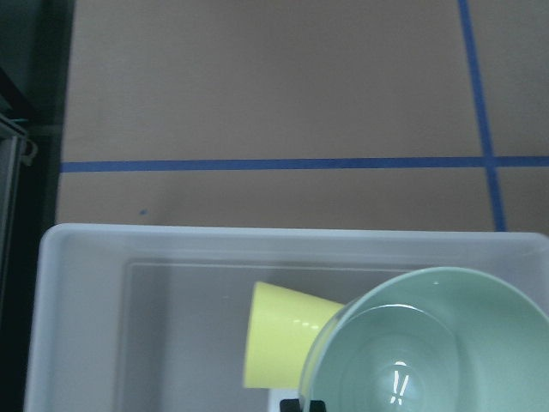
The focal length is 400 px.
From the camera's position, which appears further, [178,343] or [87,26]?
[87,26]

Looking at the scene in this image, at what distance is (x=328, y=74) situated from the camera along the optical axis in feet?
1.276

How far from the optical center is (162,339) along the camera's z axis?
336mm

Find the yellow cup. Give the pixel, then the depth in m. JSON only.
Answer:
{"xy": [276, 343], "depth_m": 0.268}

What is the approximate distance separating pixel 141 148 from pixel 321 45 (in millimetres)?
203

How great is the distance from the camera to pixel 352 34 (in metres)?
0.398

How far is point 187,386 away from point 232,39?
12.80 inches

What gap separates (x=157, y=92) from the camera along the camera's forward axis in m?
0.388

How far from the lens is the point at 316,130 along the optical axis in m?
0.376

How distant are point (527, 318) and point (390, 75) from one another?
0.275 m

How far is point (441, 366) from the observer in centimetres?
21.2

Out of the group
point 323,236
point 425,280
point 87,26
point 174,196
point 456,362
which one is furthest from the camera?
point 87,26

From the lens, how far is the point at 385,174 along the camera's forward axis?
36.6 centimetres

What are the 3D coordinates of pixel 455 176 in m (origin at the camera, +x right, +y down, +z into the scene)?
(0.165, -0.029, 0.364)

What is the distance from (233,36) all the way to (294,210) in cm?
18.8

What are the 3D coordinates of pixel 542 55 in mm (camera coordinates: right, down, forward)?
(263, -151, 390)

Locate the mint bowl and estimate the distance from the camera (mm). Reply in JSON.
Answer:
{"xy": [428, 343], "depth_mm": 213}

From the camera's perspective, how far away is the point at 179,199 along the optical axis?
36.4cm

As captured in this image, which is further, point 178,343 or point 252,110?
point 252,110
